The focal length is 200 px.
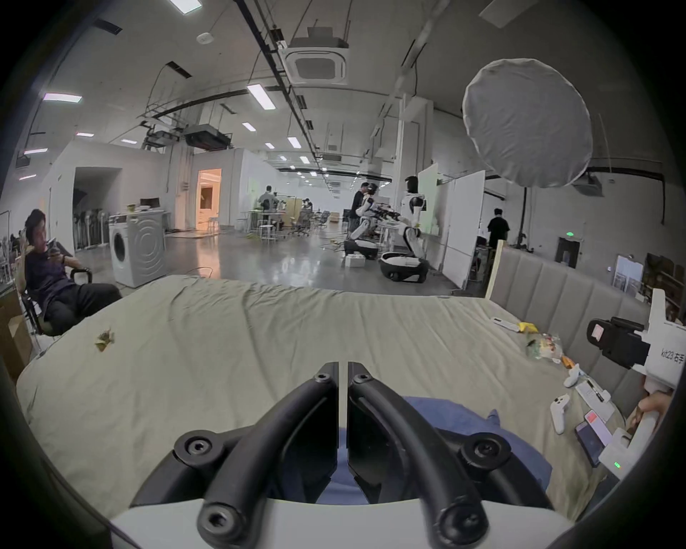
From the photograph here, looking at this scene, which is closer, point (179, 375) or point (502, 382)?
point (179, 375)

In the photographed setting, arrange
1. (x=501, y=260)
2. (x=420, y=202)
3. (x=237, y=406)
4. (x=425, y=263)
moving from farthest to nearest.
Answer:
(x=425, y=263) → (x=420, y=202) → (x=501, y=260) → (x=237, y=406)

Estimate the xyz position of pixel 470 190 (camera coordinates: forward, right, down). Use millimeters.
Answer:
(2468, 1870, -1255)

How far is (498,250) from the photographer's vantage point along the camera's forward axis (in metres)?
1.002

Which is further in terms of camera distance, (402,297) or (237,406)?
(402,297)

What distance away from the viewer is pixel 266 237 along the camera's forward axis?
5028 mm

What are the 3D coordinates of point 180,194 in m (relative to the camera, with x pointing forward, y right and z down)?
(5.167, -5.585, -2.783)

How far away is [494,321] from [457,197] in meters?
2.884

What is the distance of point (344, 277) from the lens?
290.2 centimetres

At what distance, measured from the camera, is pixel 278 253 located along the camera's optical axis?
157.83 inches

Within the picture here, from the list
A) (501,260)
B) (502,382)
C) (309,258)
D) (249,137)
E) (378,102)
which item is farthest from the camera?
(249,137)

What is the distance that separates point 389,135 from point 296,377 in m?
7.666

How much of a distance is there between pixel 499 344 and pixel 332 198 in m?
7.091

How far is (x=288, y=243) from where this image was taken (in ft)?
16.254

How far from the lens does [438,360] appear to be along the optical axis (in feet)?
1.752

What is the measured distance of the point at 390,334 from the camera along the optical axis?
661 millimetres

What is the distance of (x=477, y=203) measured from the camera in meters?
2.288

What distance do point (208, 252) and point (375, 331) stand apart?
413.2 centimetres

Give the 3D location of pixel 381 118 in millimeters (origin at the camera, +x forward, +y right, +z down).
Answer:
(5344, 1252, -5161)

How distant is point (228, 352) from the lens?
0.467 m

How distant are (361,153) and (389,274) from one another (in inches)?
244.27

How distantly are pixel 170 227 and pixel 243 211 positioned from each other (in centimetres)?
275.4

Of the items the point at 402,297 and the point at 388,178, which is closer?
the point at 402,297
